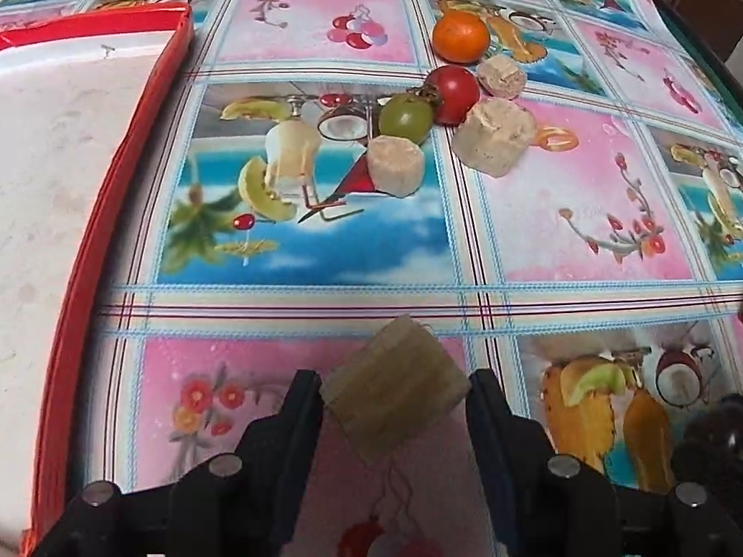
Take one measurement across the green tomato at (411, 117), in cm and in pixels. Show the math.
True span ≈ 2.4 cm
Endpoints: (381, 109), (431, 123)
Span in pixels = √((431 - 381)² + (123 - 109)²) = 52 px
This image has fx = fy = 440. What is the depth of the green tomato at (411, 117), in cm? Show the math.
Depth = focal length · true span / span in pixels = 440 · 2.4 / 52 = 20.3 cm
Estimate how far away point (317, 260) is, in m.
0.173
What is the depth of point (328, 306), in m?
0.164
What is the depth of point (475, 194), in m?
0.203
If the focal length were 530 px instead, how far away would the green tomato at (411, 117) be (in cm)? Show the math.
Depth = focal length · true span / span in pixels = 530 · 2.4 / 52 = 24.5 cm
